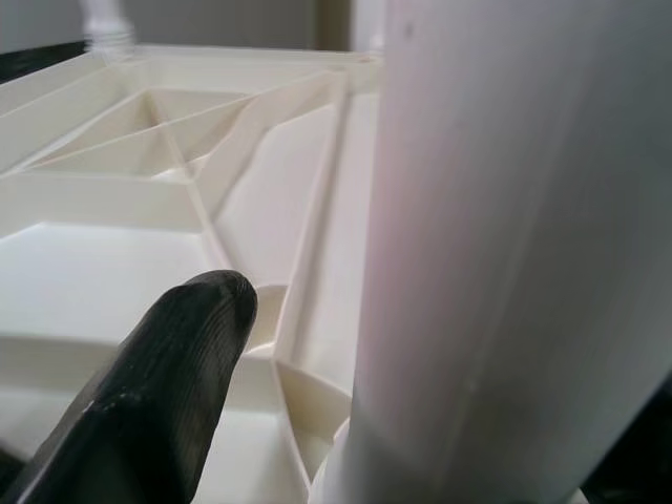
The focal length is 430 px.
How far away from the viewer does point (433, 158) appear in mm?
61

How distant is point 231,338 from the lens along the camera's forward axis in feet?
0.261

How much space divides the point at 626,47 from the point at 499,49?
1.3 centimetres

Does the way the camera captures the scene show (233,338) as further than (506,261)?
Yes

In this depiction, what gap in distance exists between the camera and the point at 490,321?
0.201ft

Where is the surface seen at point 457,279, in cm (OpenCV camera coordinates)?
(1.8, 0.5, 6.3)

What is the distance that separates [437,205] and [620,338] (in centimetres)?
3.2

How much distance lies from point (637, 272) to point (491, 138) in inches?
0.98

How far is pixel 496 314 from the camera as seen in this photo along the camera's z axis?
6.0 centimetres

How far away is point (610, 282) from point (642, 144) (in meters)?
0.018

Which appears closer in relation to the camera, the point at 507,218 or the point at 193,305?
the point at 507,218

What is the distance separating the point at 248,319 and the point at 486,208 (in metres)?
0.055

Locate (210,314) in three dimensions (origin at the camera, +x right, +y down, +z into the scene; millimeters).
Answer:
(-22, 12, 75)

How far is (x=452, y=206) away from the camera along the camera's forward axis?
0.198ft

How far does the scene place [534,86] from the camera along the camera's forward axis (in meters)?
0.048

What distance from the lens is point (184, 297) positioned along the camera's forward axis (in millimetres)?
77

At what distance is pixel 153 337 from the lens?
0.066 metres

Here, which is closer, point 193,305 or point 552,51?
point 552,51

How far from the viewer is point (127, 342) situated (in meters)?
0.067

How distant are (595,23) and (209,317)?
67 mm

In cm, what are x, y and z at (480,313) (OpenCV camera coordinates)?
(2.1, 1.0, 6.2)
